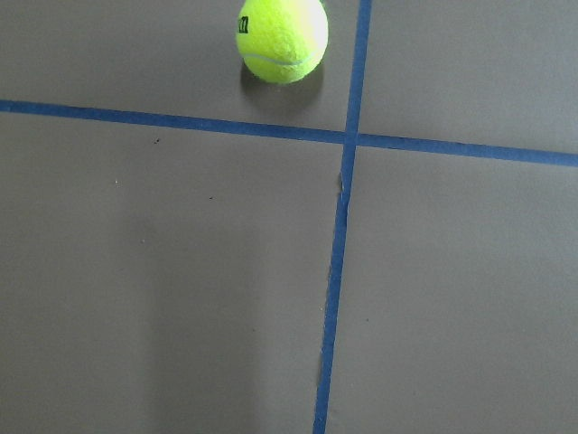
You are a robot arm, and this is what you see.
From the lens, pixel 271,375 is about 14 inches away.
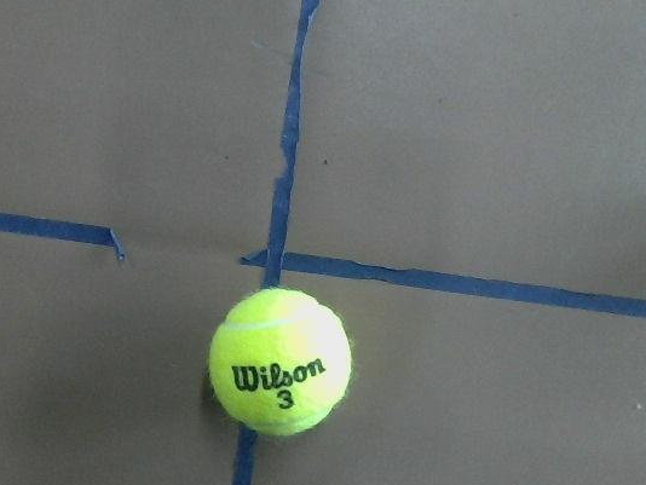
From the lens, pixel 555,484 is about 12 inches away.
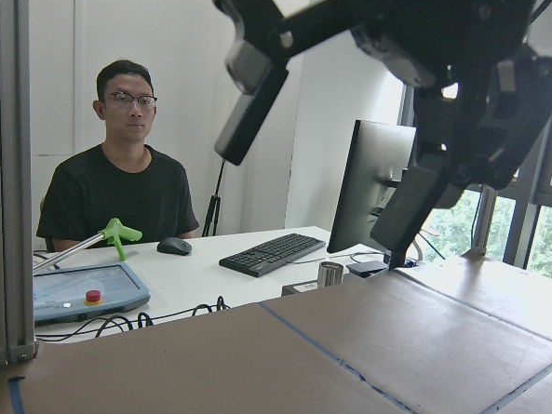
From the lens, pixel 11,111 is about 19 inches away.
